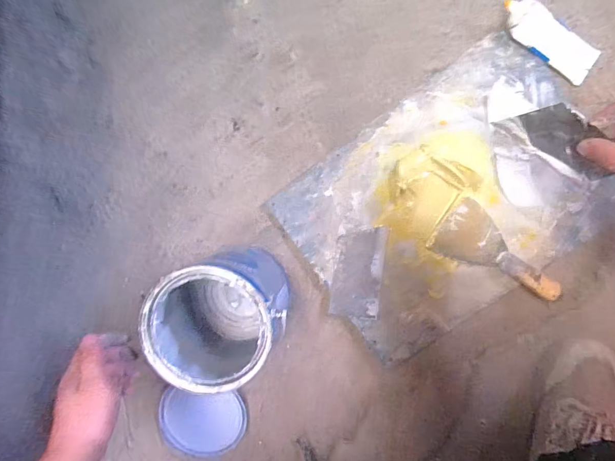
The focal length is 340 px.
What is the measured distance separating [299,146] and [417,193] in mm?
193

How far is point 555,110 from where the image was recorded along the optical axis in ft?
1.012

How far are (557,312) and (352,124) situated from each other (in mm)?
414

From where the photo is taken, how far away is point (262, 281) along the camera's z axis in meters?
0.441

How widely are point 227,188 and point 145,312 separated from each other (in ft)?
0.739

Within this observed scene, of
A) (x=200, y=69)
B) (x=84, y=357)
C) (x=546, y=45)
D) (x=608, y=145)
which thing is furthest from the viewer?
(x=200, y=69)

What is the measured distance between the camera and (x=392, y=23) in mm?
497

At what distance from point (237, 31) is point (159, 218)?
0.322 meters

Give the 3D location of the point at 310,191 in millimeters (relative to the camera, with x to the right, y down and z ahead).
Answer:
(6, -60, 526)

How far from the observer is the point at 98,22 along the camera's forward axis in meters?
0.578

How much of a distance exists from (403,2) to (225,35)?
27.0 cm

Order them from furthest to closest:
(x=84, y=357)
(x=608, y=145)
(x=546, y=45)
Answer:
(x=546, y=45), (x=84, y=357), (x=608, y=145)

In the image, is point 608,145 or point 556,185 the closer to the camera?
point 608,145

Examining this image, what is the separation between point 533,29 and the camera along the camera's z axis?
0.445m

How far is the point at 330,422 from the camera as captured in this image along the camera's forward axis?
568 mm

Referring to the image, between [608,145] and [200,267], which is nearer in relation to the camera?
[608,145]

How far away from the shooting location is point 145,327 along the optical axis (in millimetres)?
423

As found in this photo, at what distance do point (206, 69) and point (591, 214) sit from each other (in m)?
0.613

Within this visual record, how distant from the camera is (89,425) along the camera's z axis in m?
0.371

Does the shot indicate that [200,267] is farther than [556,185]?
No

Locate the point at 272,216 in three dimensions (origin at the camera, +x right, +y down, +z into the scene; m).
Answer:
(-0.054, -0.022, 0.545)

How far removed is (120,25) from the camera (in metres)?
0.571

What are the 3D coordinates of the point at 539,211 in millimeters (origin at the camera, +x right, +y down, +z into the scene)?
(338, -28, 479)
